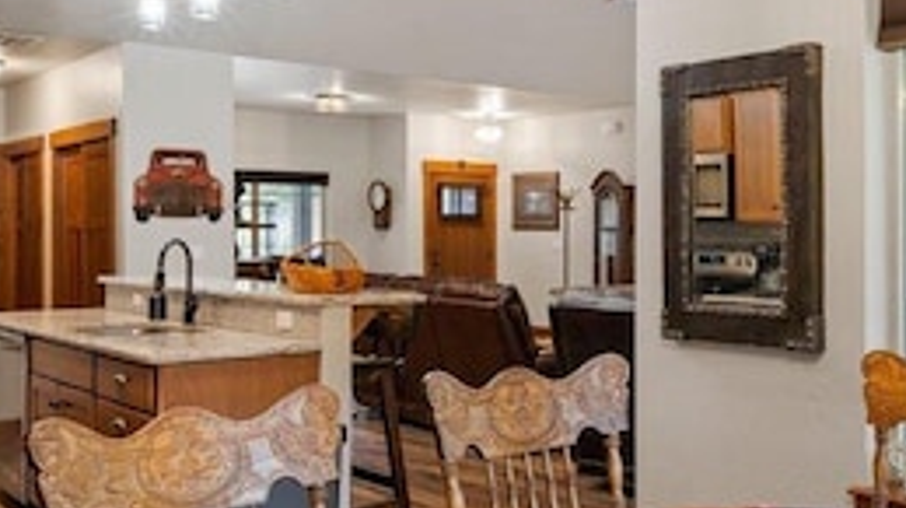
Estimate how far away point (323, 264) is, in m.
4.418
